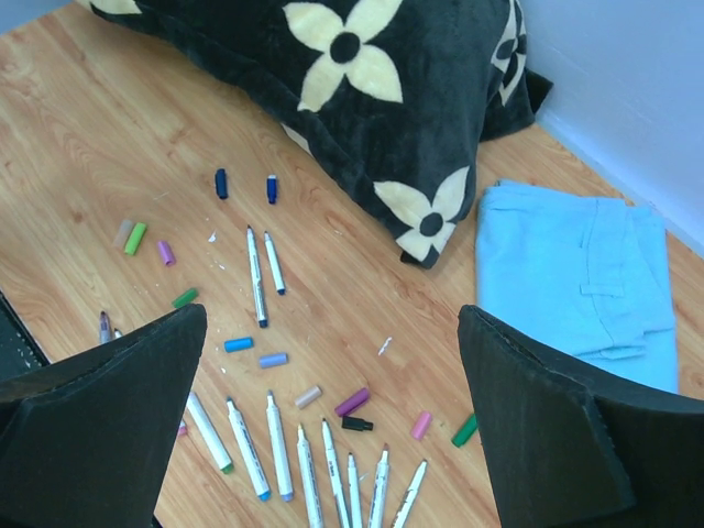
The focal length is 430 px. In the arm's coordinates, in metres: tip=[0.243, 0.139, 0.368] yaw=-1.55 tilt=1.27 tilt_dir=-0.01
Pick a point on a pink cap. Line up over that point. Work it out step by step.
Pink cap: pixel (424, 420)
Going straight down, the gripper lands at: (313, 404)
Offset right in the picture: about 0.122 m
Offset up in the picture: about -0.019 m
Picture right, in the arm's axes = (cos(yaw), sin(yaw)) = (cos(-1.55), sin(-1.55)) = (0.021, -1.000)
Picture up, in the arm's axes = (-sin(yaw), cos(yaw)) = (1.000, 0.021)
Move = offset right * picture right + offset up * picture up = 0.122 * (0.021, -1.000) + (-0.019) * (1.000, 0.021) = (-0.016, -0.122) m
New position = tip + move = (0.243, 0.139) + (-0.016, -0.122) = (0.227, 0.017) m
Distance to move = sqrt((-0.016)^2 + (-0.122)^2) = 0.123 m
Lined up to begin with (within 0.02 m)? 0.123 >= 0.02, so no
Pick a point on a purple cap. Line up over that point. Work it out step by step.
Purple cap: pixel (360, 396)
Going straight down, the gripper lands at: (313, 404)
Offset right in the picture: about 0.051 m
Offset up in the picture: about 0.007 m
Picture right, in the arm's axes = (cos(yaw), sin(yaw)) = (cos(-1.55), sin(-1.55)) = (0.021, -1.000)
Picture up, in the arm's axes = (-sin(yaw), cos(yaw)) = (1.000, 0.021)
Move = offset right * picture right + offset up * picture up = 0.051 * (0.021, -1.000) + 0.007 * (1.000, 0.021) = (0.008, -0.051) m
New position = tip + move = (0.243, 0.139) + (0.008, -0.051) = (0.251, 0.088) m
Distance to move = sqrt(0.008^2 + (-0.051)^2) = 0.052 m
Lined up to begin with (within 0.02 m)? 0.052 >= 0.02, so no
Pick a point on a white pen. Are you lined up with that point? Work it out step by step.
White pen: pixel (257, 477)
Going straight down, the gripper lands at: (313, 404)
Offset right in the picture: about -0.056 m
Offset up in the picture: about -0.074 m
Picture right, in the arm's axes = (cos(yaw), sin(yaw)) = (cos(-1.55), sin(-1.55)) = (0.021, -1.000)
Picture up, in the arm's axes = (-sin(yaw), cos(yaw)) = (1.000, 0.021)
Move = offset right * picture right + offset up * picture up = -0.056 * (0.021, -1.000) + (-0.074) * (1.000, 0.021) = (-0.075, 0.054) m
New position = tip + move = (0.243, 0.139) + (-0.075, 0.054) = (0.168, 0.193) m
Distance to move = sqrt((-0.075)^2 + 0.054^2) = 0.092 m
Lined up (within 0.02 m)? 0.092 >= 0.02, so no
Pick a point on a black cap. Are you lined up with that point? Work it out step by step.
Black cap: pixel (350, 422)
Going straight down, the gripper lands at: (313, 404)
Offset right in the picture: about 0.040 m
Offset up in the picture: about -0.021 m
Picture right, in the arm's axes = (cos(yaw), sin(yaw)) = (cos(-1.55), sin(-1.55)) = (0.021, -1.000)
Picture up, in the arm's axes = (-sin(yaw), cos(yaw)) = (1.000, 0.021)
Move = offset right * picture right + offset up * picture up = 0.040 * (0.021, -1.000) + (-0.021) * (1.000, 0.021) = (-0.020, -0.040) m
New position = tip + move = (0.243, 0.139) + (-0.020, -0.040) = (0.223, 0.099) m
Distance to move = sqrt((-0.020)^2 + (-0.040)^2) = 0.045 m
Lined up (within 0.02 m)? 0.045 >= 0.02, so no
